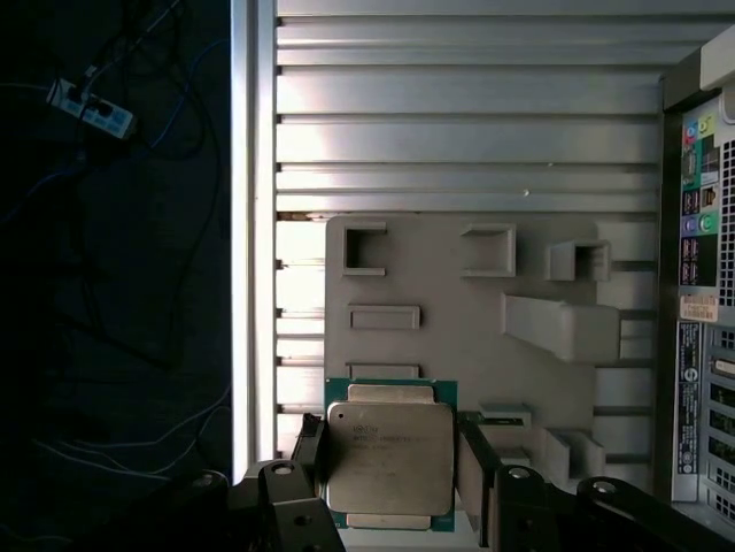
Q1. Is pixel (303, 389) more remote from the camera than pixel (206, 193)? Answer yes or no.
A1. No

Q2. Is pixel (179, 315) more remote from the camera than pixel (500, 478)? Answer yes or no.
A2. Yes

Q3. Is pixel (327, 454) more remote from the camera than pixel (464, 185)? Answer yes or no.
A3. No

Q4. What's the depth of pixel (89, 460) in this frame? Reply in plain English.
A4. It's about 1253 mm away.

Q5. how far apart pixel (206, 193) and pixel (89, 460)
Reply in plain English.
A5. Around 809 mm, point to point.

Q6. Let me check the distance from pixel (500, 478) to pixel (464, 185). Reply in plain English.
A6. I'd say 296 mm.

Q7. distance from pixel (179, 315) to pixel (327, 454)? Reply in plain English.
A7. Looks like 1186 mm.

